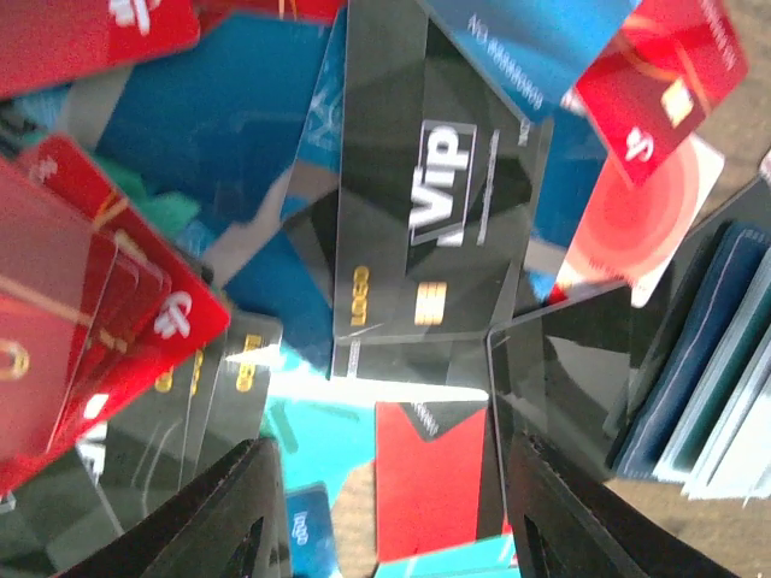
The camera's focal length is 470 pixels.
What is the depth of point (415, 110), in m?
0.116
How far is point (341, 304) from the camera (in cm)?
12.7
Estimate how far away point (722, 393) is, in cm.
17.1
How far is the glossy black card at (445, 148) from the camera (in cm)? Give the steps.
Actual size ≈ 7.7 cm
Edges: (436, 337), (450, 44)
Apparent size = √((450 - 436)² + (337 - 44)²) = 293 px
Distance from the camera = focal length · actual size / apparent size = 470 · 7.7 / 293 = 12.4 cm
